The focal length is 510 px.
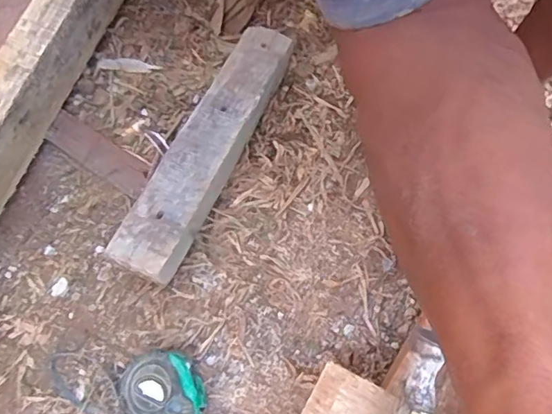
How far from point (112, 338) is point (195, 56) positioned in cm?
32.2

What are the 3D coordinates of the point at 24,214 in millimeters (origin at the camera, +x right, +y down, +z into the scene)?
(-250, 8, 521)

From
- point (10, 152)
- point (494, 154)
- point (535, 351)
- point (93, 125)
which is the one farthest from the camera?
point (93, 125)

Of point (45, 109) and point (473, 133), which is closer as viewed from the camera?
point (473, 133)

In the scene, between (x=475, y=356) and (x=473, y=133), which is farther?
(x=473, y=133)

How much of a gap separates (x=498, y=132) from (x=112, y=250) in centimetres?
36.3

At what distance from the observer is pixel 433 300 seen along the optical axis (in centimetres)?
15.9

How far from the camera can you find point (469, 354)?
139 millimetres

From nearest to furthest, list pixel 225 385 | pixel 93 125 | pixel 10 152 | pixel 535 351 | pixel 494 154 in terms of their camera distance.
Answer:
pixel 535 351 → pixel 494 154 → pixel 225 385 → pixel 10 152 → pixel 93 125

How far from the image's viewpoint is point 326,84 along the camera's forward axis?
55.9 centimetres

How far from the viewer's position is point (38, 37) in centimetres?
49.6

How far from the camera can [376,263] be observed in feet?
1.568

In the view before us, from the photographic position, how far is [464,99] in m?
0.190

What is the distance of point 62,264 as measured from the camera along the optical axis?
496 millimetres

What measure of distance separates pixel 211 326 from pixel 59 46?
311 millimetres

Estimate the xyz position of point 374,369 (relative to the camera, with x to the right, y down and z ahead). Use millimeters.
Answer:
(86, 142, 437)

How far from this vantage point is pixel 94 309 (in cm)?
48.6

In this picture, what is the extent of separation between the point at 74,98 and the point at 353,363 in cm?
40.4

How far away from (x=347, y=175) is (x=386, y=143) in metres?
0.310

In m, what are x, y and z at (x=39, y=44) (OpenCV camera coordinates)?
(-0.223, -0.154, 0.495)

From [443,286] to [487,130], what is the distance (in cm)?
6.1

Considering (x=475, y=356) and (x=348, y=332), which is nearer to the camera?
(x=475, y=356)

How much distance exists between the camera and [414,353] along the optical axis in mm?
323
